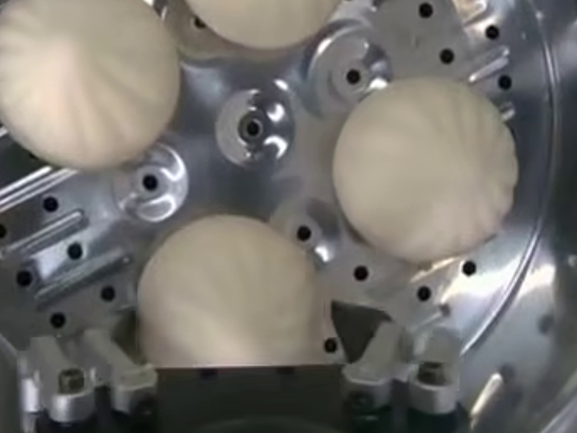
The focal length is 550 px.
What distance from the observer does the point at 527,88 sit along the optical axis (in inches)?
9.82

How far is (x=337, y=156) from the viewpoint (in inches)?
9.25

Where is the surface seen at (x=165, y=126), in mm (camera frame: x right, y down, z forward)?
(-49, -36, 215)

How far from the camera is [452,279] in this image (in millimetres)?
262

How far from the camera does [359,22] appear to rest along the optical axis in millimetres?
248

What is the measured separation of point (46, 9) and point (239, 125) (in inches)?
3.62

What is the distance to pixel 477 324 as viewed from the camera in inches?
9.81

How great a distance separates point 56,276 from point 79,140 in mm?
72

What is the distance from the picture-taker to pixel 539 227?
0.800 feet

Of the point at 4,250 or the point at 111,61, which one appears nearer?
the point at 111,61

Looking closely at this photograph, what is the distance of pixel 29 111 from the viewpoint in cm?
18.6

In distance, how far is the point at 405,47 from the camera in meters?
0.252

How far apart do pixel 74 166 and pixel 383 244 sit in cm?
12.7

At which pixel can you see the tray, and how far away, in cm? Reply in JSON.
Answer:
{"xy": [252, 133], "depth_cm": 24.4}

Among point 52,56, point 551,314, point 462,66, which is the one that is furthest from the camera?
point 462,66

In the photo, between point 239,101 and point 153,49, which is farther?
point 239,101

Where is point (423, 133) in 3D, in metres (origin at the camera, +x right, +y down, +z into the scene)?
(0.051, -0.032, 0.220)

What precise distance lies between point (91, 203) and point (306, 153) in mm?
97
